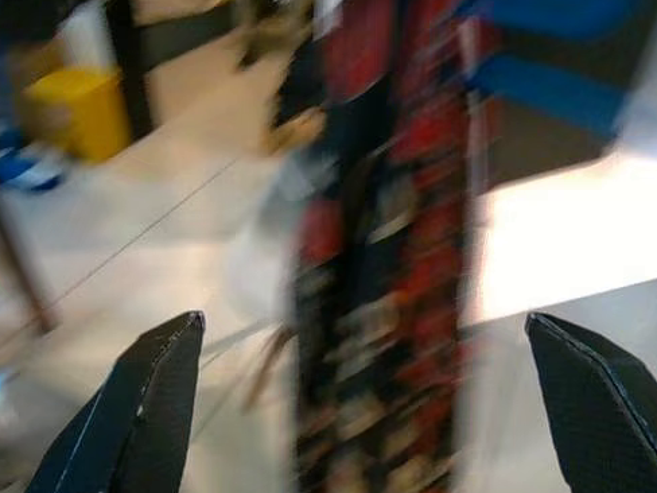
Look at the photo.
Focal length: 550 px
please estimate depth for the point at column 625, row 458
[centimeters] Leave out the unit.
7.8
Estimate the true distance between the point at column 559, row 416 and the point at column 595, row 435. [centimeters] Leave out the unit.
1.4
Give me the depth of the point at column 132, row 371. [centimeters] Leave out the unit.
8.5
